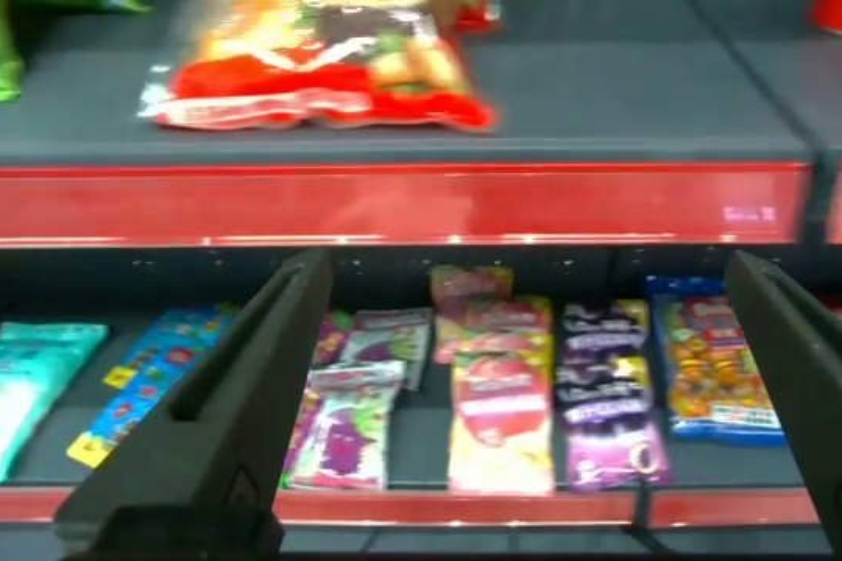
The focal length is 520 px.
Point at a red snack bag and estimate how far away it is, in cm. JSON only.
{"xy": [346, 63], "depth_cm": 25.3}
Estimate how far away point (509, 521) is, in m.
0.56
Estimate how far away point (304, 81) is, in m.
0.26
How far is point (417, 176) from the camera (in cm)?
24.3
